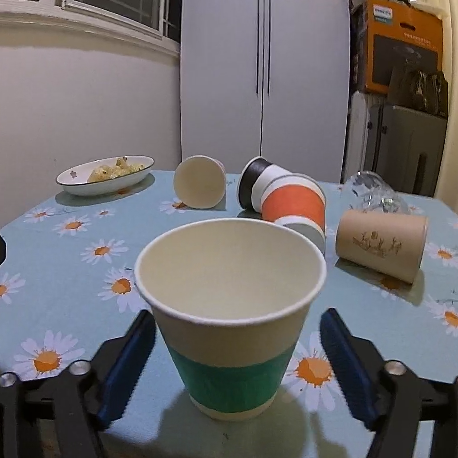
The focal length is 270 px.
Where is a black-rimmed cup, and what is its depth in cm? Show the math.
Pixel: (255, 188)
Opposite edges: (240, 205), (272, 163)
Apparent size = sqrt((272 - 240)^2 + (205 - 163)^2) = 53 px
Physical size ≈ 7.0 cm
Depth = focal length * physical size / apparent size = 270 * 7.0 / 53 = 35.7 cm
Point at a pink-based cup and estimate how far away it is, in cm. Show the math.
Pixel: (199, 181)
Opposite edges: (199, 155), (199, 209)
Apparent size = 209 - 155 = 54 px
Physical size ≈ 7.7 cm
Depth = focal length * physical size / apparent size = 270 * 7.7 / 54 = 38.5 cm
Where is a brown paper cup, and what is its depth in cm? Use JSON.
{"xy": [382, 243], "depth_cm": 22.2}
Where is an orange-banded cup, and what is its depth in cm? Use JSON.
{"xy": [295, 208], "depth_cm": 24.7}
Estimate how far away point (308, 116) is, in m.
1.42
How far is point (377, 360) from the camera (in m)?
0.08
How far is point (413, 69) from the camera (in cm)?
81.9
